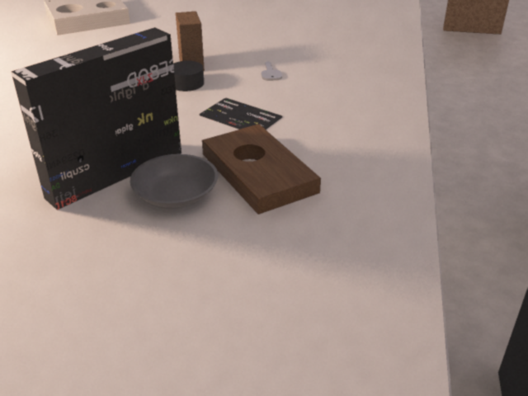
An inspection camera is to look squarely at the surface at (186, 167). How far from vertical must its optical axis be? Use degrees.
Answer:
46
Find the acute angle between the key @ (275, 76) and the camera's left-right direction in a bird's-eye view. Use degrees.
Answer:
83
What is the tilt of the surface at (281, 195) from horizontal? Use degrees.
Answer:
89
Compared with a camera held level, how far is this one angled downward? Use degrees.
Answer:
36
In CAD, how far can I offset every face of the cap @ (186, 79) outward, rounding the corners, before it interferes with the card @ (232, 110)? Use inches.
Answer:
1.7
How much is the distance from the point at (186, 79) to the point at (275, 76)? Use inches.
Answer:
4.6
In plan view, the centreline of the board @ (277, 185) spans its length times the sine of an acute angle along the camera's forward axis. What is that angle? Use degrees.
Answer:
60
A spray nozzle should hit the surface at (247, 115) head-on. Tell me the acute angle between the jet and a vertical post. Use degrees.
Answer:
0
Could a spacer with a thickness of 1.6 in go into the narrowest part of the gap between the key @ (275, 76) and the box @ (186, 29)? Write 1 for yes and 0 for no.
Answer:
1
